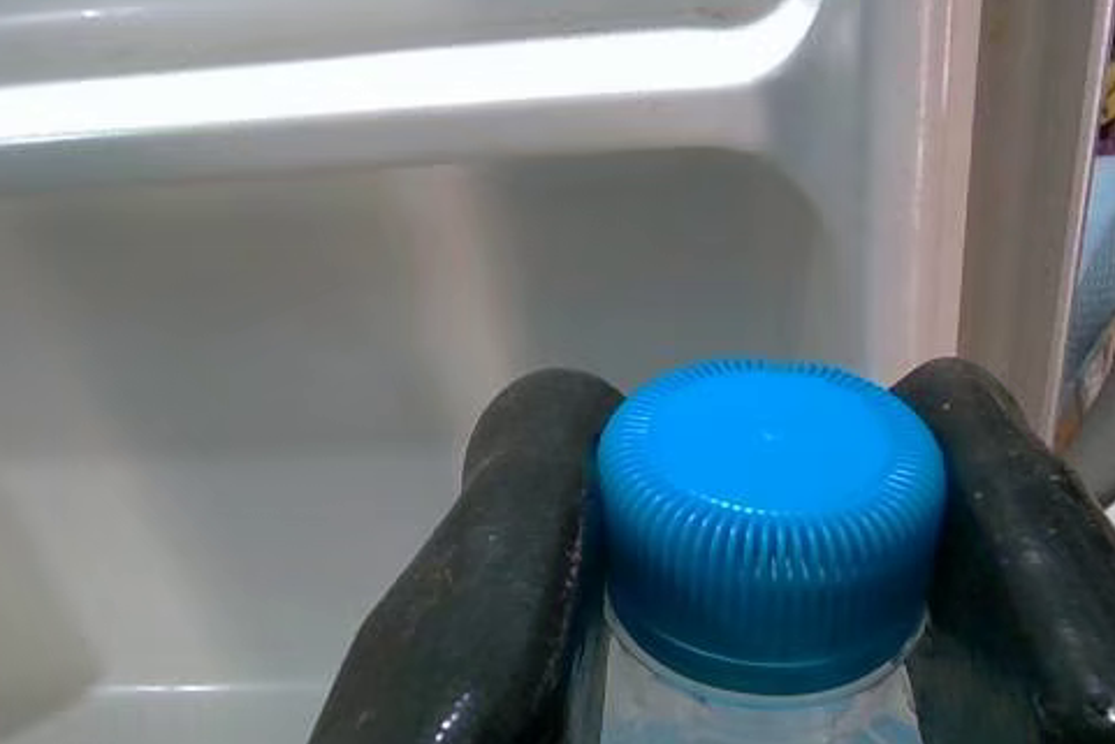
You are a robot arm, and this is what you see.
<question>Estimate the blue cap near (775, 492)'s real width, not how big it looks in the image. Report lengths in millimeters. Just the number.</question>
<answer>26</answer>
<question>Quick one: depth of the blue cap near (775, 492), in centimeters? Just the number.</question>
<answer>7.4</answer>
